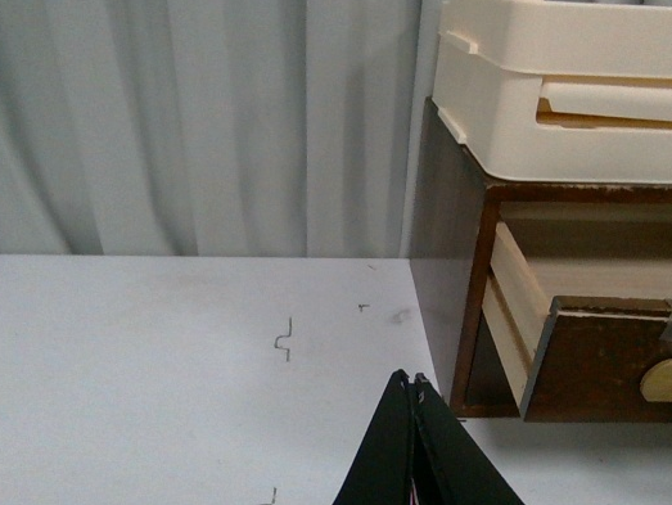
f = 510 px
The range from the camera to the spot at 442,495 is 0.07 m.
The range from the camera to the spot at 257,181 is 0.61 m.
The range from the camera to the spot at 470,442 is 0.08 m.
